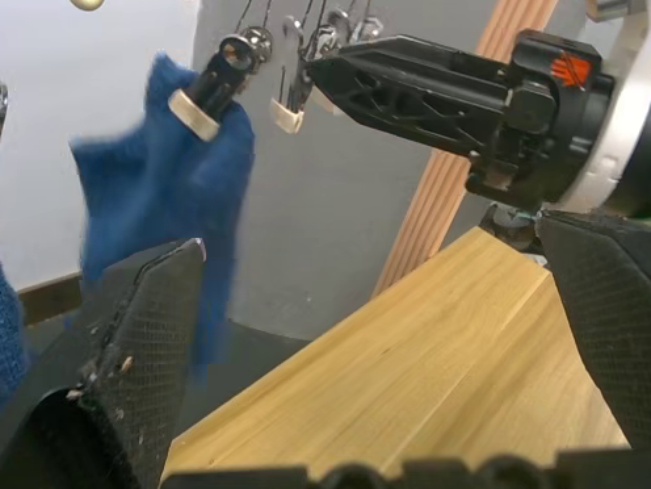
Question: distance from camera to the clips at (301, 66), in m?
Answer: About 0.191 meters from the camera.

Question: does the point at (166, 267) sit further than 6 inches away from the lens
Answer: No.

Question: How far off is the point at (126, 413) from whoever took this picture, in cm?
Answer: 6.9 centimeters or so.

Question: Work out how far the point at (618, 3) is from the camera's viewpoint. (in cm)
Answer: 14.5 centimeters, roughly.

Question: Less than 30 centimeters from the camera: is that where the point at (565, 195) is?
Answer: Yes.

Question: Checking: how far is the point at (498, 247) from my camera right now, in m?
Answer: The camera is 0.597 meters from the point at (498, 247).

